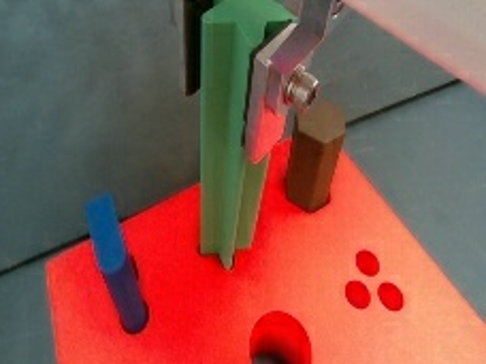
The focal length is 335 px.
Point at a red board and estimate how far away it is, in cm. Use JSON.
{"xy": [397, 358], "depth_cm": 18.6}
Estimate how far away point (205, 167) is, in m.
0.169
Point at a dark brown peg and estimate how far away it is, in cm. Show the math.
Location: (314, 162)
Edges: (289, 150), (338, 159)
Size in pixels = sqrt((338 - 289)**2 + (159 - 150)**2) = 50 px
True size ~ 3.1 cm
Depth = focal length * true size / size in pixels = 335 * 3.1 / 50 = 20.8 cm
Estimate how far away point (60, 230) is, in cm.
28.8
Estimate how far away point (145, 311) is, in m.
0.204
